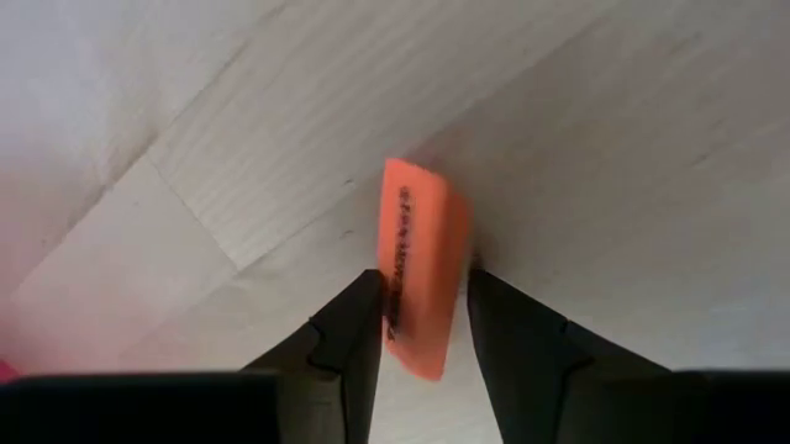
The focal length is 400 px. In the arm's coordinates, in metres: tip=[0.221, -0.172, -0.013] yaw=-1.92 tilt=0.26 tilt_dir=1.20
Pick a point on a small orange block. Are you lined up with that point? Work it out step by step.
Small orange block: pixel (420, 279)
Where the gripper would land: (432, 288)
Gap right in the picture ~ -0.001 m
Gap up in the picture ~ 0.008 m
Picture right, in the arm's axes = (cos(yaw), sin(yaw)) = (cos(-1.92), sin(-1.92)) = (-0.342, -0.940)
Picture up, in the arm's axes = (-sin(yaw), cos(yaw)) = (0.940, -0.342)
Move = gap right * picture right + gap up * picture up = -0.001 * (-0.342, -0.940) + 0.008 * (0.940, -0.342) = (0.008, -0.002) m
New position = tip + move = (0.221, -0.172) + (0.008, -0.002) = (0.229, -0.174) m
Length of the move = sqrt(0.008**2 + (-0.002)**2) = 0.008 m
Lined up (within 0.02 m)? 0.008 < 0.02, so yes
